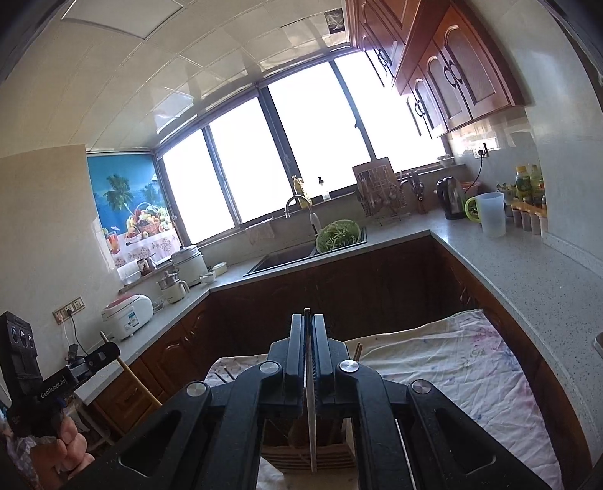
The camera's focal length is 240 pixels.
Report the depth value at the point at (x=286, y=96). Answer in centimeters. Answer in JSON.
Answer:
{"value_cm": 179.3}
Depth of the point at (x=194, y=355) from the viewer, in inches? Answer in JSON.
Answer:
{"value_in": 47.9}
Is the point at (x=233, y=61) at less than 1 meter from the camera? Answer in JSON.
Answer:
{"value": false}
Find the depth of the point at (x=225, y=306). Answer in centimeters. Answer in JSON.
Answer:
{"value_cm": 154.0}
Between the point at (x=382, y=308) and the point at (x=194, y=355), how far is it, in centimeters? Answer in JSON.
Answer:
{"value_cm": 116.9}
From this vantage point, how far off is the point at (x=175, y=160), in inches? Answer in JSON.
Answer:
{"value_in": 85.7}
